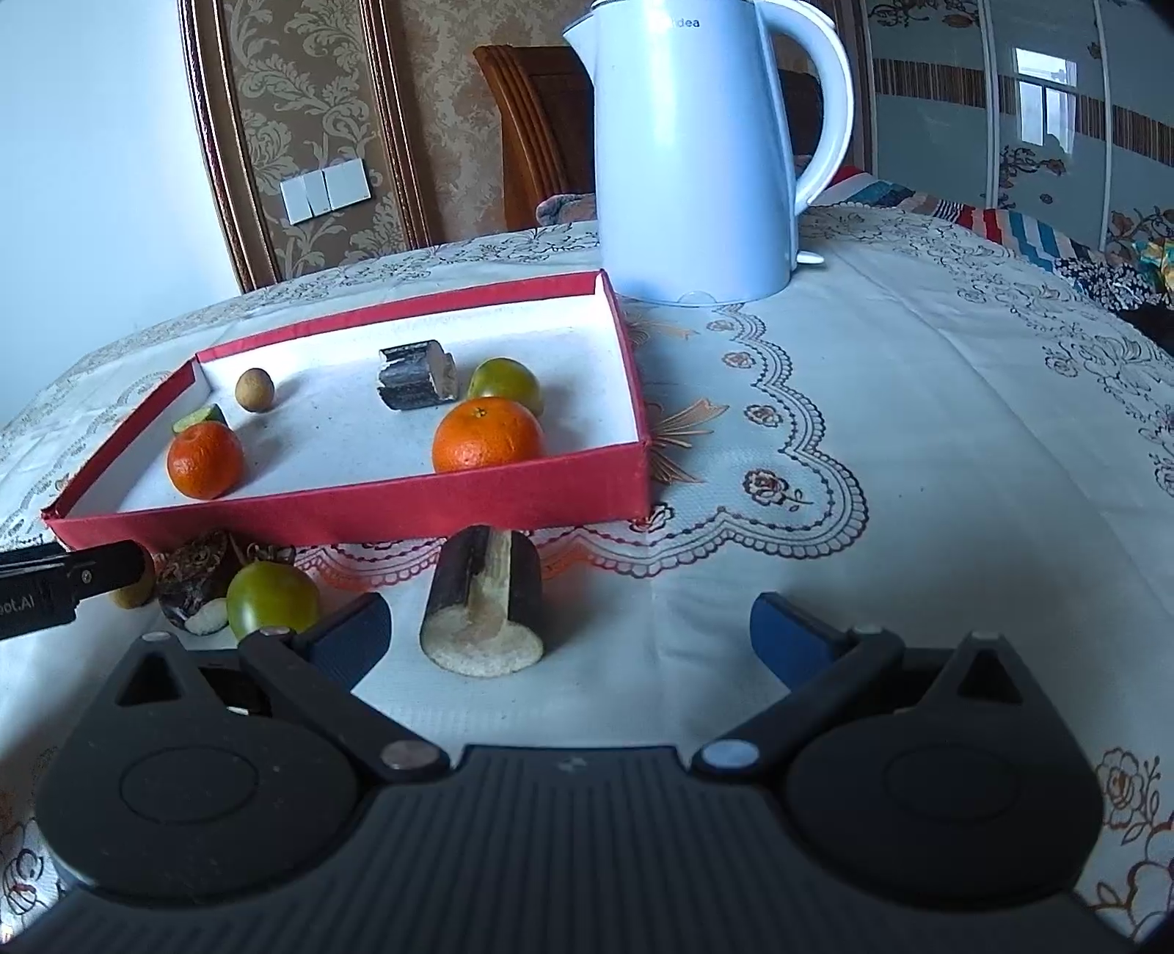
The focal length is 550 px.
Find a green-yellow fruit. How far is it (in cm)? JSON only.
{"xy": [499, 376], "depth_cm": 23.4}
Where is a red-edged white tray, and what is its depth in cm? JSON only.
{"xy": [340, 468], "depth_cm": 25.0}
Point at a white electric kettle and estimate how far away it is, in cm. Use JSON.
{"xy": [698, 197], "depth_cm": 32.8}
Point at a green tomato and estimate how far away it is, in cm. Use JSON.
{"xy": [266, 594], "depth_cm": 15.1}
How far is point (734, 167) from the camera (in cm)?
31.6
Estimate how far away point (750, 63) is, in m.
0.279
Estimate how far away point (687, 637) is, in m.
0.153
